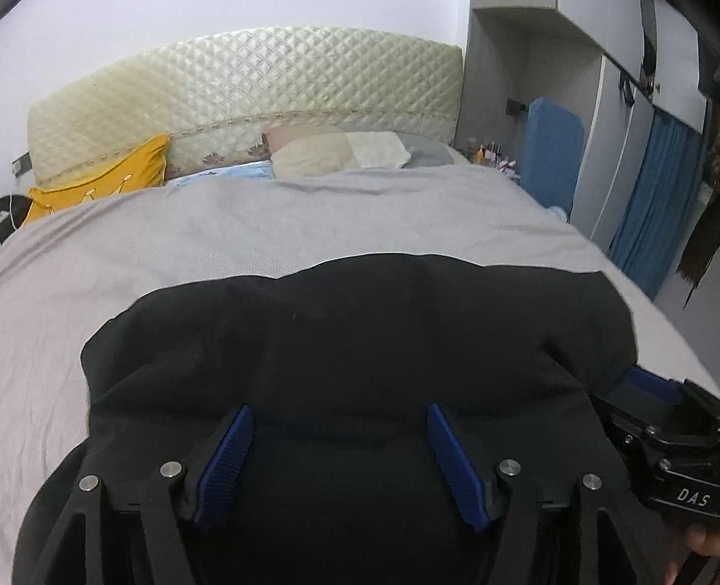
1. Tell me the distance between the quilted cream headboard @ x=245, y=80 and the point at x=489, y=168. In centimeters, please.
roughly 85 centimeters
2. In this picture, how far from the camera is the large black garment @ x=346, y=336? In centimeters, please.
That's 14 centimeters.
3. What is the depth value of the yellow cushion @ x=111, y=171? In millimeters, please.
684 millimeters, roughly.
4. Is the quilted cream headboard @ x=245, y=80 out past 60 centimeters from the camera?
yes
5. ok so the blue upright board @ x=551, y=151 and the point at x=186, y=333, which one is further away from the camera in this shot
Probably the blue upright board @ x=551, y=151.
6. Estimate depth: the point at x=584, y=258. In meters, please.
Around 0.57 meters.
